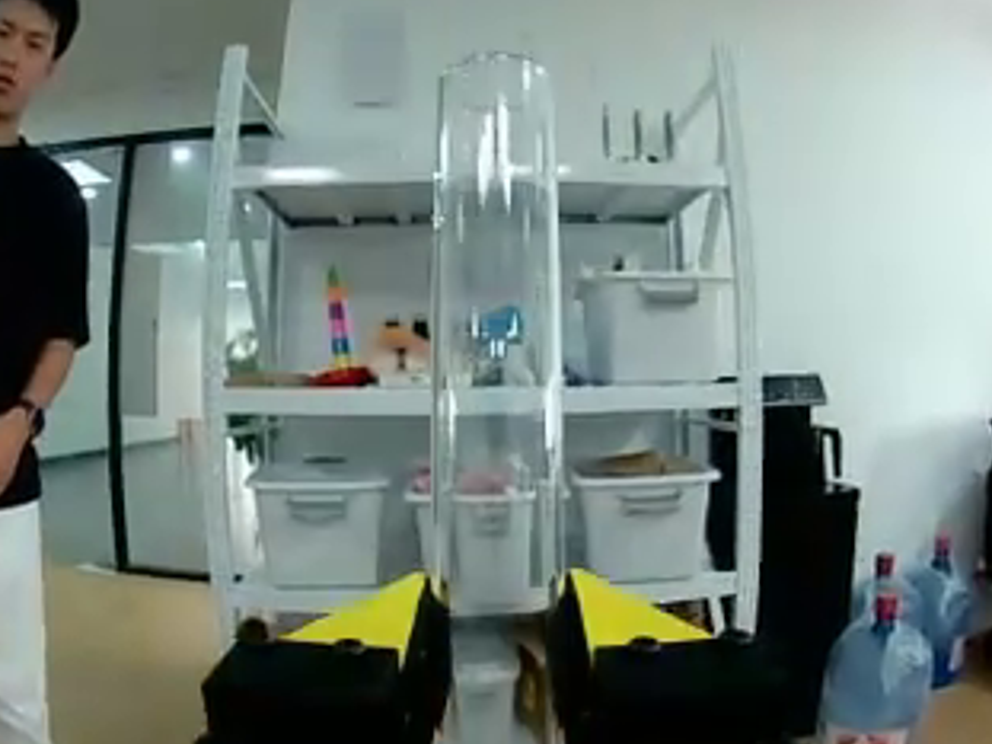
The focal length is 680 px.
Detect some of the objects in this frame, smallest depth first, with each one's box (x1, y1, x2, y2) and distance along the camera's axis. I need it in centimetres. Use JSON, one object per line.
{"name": "white metal shelf", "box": [226, 572, 737, 616], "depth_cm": 125.4}
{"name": "white storage bin", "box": [249, 463, 389, 588], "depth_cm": 128.3}
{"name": "white storage bin", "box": [571, 469, 718, 584], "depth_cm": 131.9}
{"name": "white metal shelf", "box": [217, 383, 737, 418], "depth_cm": 135.5}
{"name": "white storage bin", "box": [581, 271, 734, 383], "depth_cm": 137.9}
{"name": "white metal shelf", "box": [233, 160, 727, 227], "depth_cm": 148.3}
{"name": "blue water bottle", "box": [906, 530, 973, 690], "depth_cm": 158.1}

